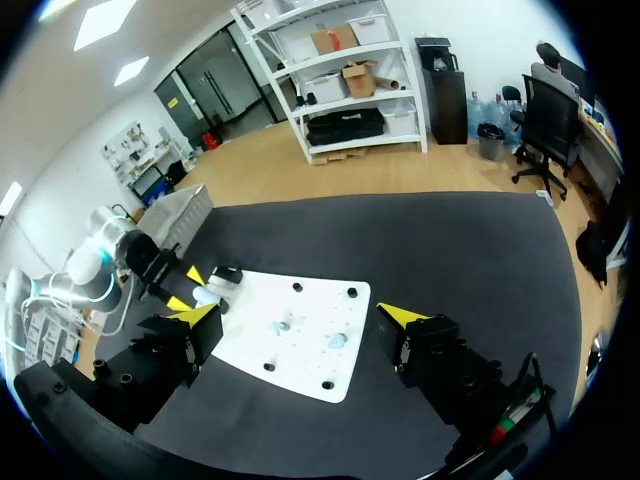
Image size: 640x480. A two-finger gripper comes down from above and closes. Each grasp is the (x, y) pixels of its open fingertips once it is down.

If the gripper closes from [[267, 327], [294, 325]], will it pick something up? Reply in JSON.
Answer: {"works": true}

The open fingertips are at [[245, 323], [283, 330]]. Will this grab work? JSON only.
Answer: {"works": false, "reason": "finger_hits_object"}

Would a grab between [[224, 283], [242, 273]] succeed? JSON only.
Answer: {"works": false, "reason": "too_narrow"}

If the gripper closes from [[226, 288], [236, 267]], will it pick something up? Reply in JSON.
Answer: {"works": true}

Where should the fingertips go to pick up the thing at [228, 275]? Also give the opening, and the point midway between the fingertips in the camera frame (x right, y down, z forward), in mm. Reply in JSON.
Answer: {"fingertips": [[225, 289], [234, 266]], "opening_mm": 51, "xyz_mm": [-140, 81, 366]}

